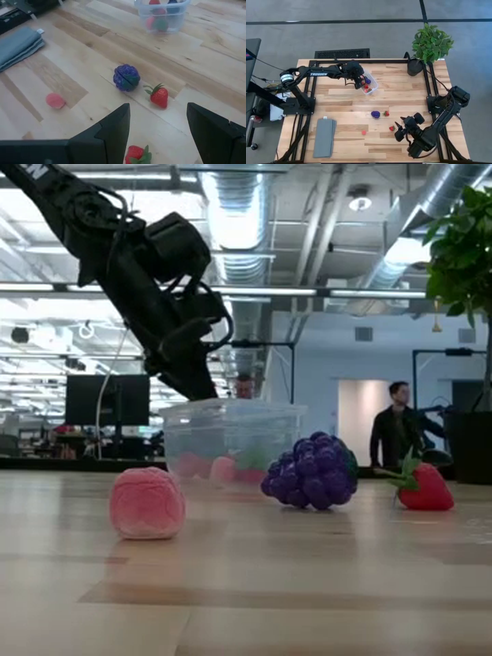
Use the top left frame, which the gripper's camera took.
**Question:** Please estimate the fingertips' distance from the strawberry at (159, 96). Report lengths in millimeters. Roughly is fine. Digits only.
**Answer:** 143

